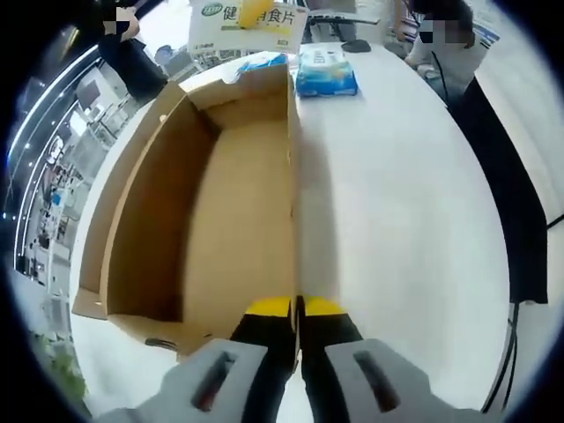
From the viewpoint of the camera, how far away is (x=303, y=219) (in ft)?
0.59

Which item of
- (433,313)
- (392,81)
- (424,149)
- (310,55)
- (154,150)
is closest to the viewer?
(433,313)

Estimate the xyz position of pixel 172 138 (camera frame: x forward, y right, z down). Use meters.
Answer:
(0.183, -0.151, -0.095)

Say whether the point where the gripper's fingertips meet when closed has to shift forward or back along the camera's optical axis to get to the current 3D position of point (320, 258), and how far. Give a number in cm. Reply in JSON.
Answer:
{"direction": "forward", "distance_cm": 3.9}

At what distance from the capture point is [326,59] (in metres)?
0.22

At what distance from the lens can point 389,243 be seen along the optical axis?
155 mm

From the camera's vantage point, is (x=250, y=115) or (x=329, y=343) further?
(x=250, y=115)

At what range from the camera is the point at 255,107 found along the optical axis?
0.23 metres

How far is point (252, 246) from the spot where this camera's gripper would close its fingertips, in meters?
0.07

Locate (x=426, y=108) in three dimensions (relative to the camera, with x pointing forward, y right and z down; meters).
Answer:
(0.218, 0.231, -0.183)

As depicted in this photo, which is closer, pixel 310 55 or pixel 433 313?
pixel 433 313

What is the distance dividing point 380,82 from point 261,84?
9.38 inches

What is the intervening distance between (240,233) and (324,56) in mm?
306

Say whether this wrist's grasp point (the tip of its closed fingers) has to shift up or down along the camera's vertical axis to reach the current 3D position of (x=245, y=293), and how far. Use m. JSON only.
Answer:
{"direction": "down", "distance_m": 0.022}

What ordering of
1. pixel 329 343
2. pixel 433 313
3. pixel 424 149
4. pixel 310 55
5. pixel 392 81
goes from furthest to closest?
pixel 392 81, pixel 310 55, pixel 424 149, pixel 433 313, pixel 329 343

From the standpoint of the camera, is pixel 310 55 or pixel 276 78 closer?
pixel 276 78

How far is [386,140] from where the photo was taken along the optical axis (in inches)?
7.99

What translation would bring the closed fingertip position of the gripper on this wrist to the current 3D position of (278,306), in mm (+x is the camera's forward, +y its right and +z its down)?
(-34, -5, -2)

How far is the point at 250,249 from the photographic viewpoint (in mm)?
176

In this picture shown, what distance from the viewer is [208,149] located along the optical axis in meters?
0.25

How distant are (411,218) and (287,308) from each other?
148mm

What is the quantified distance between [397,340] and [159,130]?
1.091 ft

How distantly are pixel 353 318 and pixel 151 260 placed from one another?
0.21 meters

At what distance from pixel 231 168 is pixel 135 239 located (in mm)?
146

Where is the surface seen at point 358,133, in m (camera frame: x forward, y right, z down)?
(0.215, 0.085, -0.106)

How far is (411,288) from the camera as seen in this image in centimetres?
13.3

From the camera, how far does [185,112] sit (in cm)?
19.6
